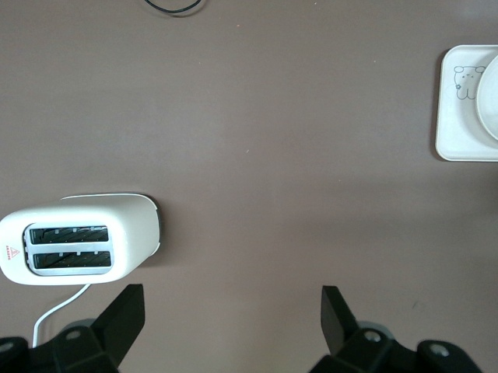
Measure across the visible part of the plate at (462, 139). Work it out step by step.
Actual size ≈ 22.3 cm
Opposite edges: (466, 45), (466, 160)
Size in the image = 160 − 45 = 115 px
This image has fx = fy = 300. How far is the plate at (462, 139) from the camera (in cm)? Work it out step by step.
Depth = focal length × actual size ÷ size in the image = 300 × 22.3 ÷ 115 = 58.2 cm
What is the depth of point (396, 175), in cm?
61.3
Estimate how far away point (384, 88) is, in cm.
59.6
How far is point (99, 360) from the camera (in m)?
0.09
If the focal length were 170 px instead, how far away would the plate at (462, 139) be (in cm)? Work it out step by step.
Depth = focal length × actual size ÷ size in the image = 170 × 22.3 ÷ 115 = 33.0 cm
